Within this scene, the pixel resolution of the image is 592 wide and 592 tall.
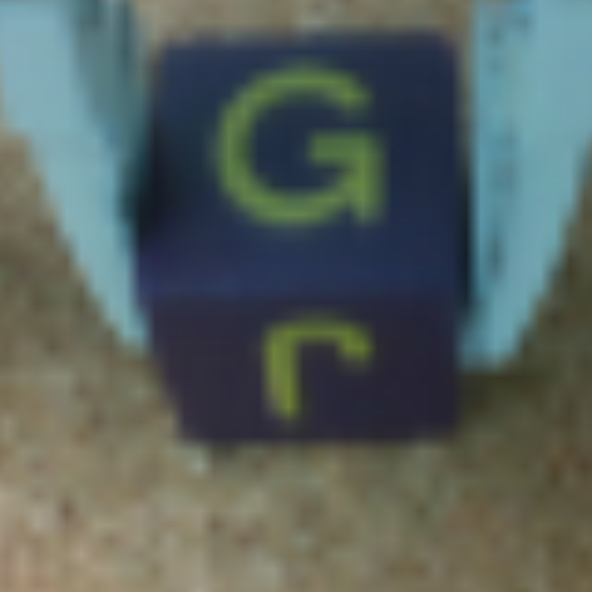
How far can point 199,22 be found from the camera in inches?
9.17

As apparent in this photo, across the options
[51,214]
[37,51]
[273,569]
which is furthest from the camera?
[51,214]

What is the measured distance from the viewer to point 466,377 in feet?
0.64

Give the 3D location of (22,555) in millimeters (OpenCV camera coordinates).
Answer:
(-33, 31, 190)

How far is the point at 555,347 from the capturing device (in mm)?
196

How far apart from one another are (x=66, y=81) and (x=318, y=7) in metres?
0.09

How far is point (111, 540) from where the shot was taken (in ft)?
0.62

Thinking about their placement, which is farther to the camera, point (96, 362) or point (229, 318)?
point (96, 362)

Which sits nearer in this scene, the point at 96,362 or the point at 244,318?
the point at 244,318

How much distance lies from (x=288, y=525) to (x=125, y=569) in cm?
2.0

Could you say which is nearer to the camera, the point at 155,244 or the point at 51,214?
the point at 155,244

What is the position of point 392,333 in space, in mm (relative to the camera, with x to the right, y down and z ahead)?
(10, 4, 164)

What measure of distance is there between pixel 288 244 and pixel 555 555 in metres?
0.05

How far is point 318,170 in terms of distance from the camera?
0.534 ft

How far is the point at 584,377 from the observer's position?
0.19 m

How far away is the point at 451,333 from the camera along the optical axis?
0.17 m

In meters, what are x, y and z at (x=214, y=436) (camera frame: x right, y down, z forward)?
(-0.010, 0.017, 0.191)

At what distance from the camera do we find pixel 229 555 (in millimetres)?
187

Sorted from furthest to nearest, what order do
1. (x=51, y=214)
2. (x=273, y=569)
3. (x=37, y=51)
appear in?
(x=51, y=214) → (x=273, y=569) → (x=37, y=51)

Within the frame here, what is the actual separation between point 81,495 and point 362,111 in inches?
2.44

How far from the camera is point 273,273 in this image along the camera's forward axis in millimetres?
157

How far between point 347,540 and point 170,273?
1.77 inches

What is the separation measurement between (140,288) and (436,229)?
0.102ft
